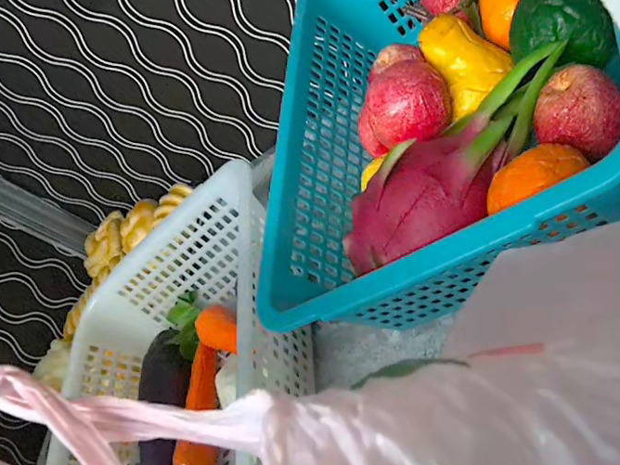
Depth comparison between the spot at pixel (375, 360) and the spot at pixel (8, 75): which is farther? -> the spot at pixel (8, 75)
Which sits in front relative to the camera, the spot at pixel (419, 167) or the spot at pixel (29, 57)? -> the spot at pixel (419, 167)
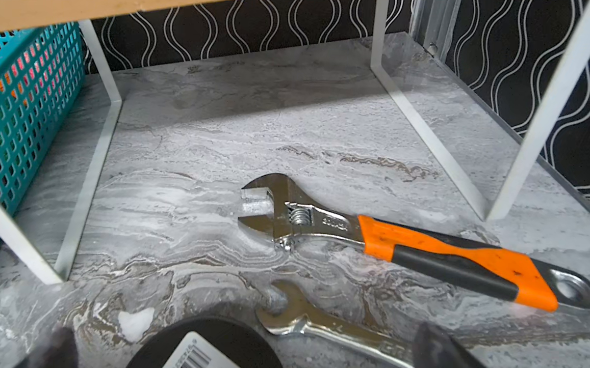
Depth comparison between the spot at pixel (147, 246) and the spot at pixel (98, 102): which is farther? -> the spot at pixel (98, 102)
Which sits in front relative to the camera, the spot at pixel (284, 357) or the spot at pixel (267, 109)? -> the spot at pixel (284, 357)
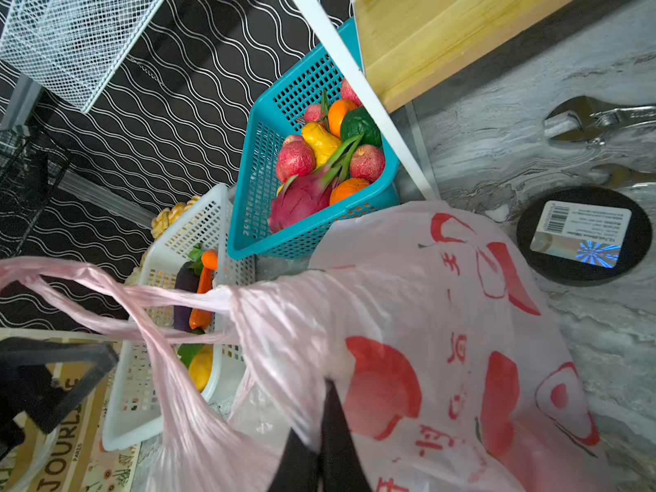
Depth comparison between the spot at pixel (338, 391) and the spot at pixel (91, 445): which is farther? -> the spot at pixel (91, 445)
Which sits in front relative to the camera, the spot at pixel (361, 185) or the spot at pixel (73, 223)? -> the spot at pixel (361, 185)
